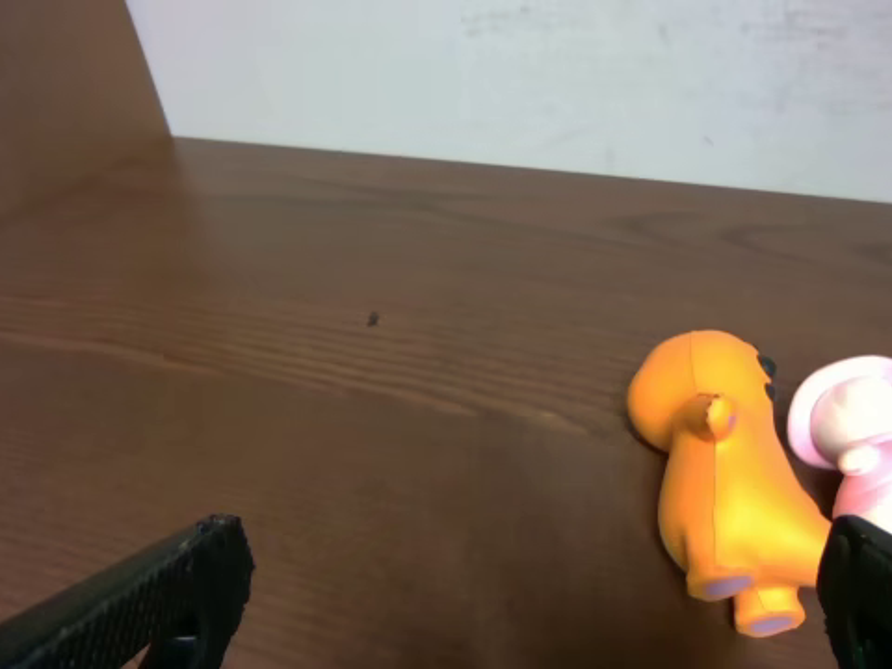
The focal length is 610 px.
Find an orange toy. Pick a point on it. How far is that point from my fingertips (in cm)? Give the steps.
Where the fingertips would meet: pixel (519, 549), depth ~ 9.5 cm
Orange toy: pixel (746, 528), depth ~ 22.3 cm
Forward = object depth - fingertip depth = 22.3 - 9.5 = 12.8 cm
Right of the fingertips ~ 8.3 cm
Down from the fingertips ~ 3.8 cm
Straight-line distance = sqrt(forward**2 + right**2 + down**2) = sqrt(12.8**2 + 8.3**2 + 3.8**2) = 15.7 cm
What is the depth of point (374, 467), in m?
0.305
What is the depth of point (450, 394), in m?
0.349
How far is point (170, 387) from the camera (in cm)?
35.0
